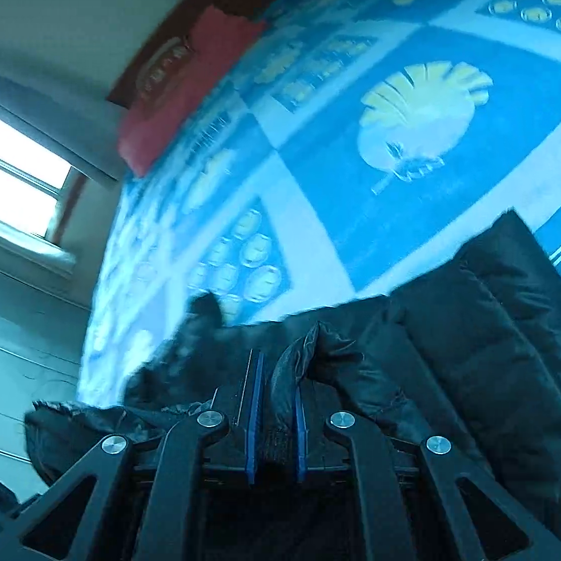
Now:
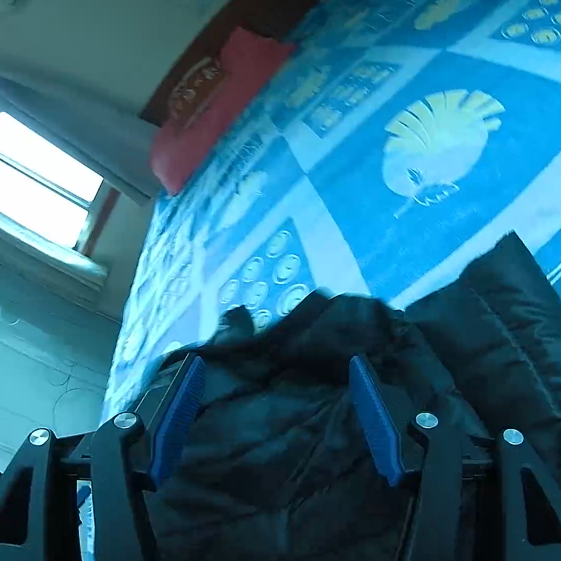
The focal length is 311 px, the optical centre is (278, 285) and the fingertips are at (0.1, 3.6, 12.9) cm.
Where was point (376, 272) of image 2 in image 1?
[353, 253]
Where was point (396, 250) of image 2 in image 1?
[375, 228]
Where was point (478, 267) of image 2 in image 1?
[476, 247]
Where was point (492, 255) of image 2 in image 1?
[490, 234]
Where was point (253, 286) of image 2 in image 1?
[221, 269]
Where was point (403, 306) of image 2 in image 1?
[386, 290]
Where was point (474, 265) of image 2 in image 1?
[471, 245]
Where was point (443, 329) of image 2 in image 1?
[438, 315]
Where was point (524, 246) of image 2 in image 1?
[524, 225]
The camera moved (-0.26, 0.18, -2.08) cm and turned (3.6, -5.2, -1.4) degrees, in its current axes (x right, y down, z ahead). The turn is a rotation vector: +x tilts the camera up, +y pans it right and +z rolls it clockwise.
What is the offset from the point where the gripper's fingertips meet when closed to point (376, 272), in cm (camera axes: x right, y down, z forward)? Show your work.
Match in image 1: (353, 253)
Lens distortion: small
With the camera's turn undone = (353, 253) rotated by (-3.6, 5.2, 1.4) degrees = (384, 274)
Parallax in x = 384 - 376 = 8 px, too small to triangulate
Depth by eye ≈ 22.6 cm
Right of the camera ≈ 7.3 cm
Down from the camera ≈ -1.0 cm
From the fingertips = (right, down, depth) - fingertips = (7.3, -1.0, 22.6) - (0.1, 3.6, 12.9) = (7.2, -4.6, 9.7) cm
If I closed now, would that point be between the fingertips? no
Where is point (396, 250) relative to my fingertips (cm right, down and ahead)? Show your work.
Match in image 1: (375, 228)
Lens distortion: too large to triangulate
Depth by eye ≈ 21.8 cm
Right of the camera ≈ 8.7 cm
Down from the camera ≈ -2.6 cm
From the fingertips = (right, down, depth) - fingertips = (8.7, -2.6, 21.8) - (0.1, 3.6, 12.9) = (8.6, -6.2, 8.9) cm
If I closed now, would that point be between the fingertips? no
